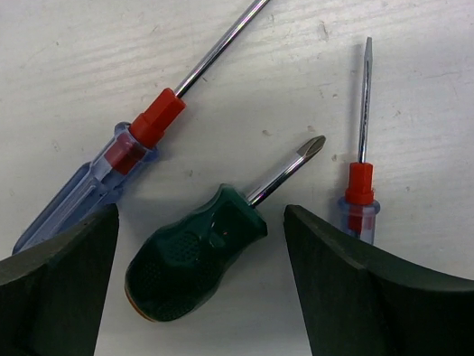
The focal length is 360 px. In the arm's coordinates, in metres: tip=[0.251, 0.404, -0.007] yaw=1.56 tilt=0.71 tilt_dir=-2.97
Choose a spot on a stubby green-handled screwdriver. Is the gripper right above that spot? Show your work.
Stubby green-handled screwdriver: at (176, 272)
Where the gripper would land: (200, 218)
Offset right in the picture ≈ -0.006 m
Offset up in the picture ≈ -0.015 m
Picture right, in the arm's axes = (cos(yaw), sin(yaw)) = (cos(1.56), sin(1.56)) = (0.011, 1.000)
Picture up, in the arm's axes = (-sin(yaw), cos(yaw)) = (-1.000, 0.011)
Move = offset right × picture right + offset up × picture up = -0.006 × (0.011, 1.000) + (-0.015) × (-1.000, 0.011) = (0.015, -0.006) m
Goal = tip + move = (0.251, 0.404) + (0.015, -0.006) = (0.266, 0.398) m
Distance to move = √(0.015² + (-0.006)²) = 0.016 m
Lined up (within 0.02 m)? 0.016 < 0.02, so yes
